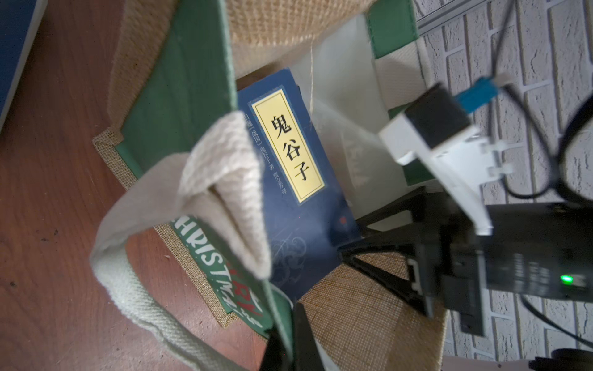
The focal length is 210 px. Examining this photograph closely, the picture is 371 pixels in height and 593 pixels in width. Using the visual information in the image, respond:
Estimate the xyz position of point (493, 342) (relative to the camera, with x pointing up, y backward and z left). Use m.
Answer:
(-0.375, -0.543, -0.529)

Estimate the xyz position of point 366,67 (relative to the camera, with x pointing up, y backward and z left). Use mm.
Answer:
(102, -185, -66)

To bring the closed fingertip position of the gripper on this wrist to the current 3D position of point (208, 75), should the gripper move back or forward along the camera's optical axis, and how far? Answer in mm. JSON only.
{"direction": "back", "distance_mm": 39}

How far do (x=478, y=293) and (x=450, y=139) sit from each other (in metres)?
0.106

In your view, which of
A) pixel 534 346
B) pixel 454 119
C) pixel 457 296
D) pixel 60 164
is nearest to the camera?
pixel 454 119

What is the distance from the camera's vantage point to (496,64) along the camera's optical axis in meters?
0.494

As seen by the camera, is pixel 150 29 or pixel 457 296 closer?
pixel 150 29

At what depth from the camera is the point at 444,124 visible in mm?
128

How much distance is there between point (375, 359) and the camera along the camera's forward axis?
16.9 cm

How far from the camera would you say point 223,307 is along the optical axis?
0.277 meters

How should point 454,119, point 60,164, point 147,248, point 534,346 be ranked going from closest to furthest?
1. point 454,119
2. point 60,164
3. point 147,248
4. point 534,346

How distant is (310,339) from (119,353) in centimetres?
24.4

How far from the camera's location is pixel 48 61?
0.180 meters

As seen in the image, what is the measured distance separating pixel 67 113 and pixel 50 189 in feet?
0.212

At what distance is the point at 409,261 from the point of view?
173 mm

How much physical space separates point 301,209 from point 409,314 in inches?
5.19

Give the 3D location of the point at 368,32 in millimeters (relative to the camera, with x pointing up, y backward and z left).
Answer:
(123, -174, -64)

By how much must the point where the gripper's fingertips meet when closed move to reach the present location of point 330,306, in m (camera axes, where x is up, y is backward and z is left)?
(-0.061, -0.115, -0.038)

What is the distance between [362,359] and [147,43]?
0.760ft

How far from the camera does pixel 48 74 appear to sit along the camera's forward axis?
18.0cm

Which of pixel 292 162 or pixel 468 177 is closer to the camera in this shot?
pixel 468 177

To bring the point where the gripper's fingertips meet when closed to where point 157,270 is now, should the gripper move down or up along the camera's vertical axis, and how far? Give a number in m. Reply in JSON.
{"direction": "down", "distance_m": 0.033}

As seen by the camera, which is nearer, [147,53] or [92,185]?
[147,53]

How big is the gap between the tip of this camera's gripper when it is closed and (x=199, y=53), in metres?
0.097

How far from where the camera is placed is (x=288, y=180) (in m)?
0.190

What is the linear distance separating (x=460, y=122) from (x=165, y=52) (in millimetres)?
154

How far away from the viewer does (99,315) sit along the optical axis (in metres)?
0.195
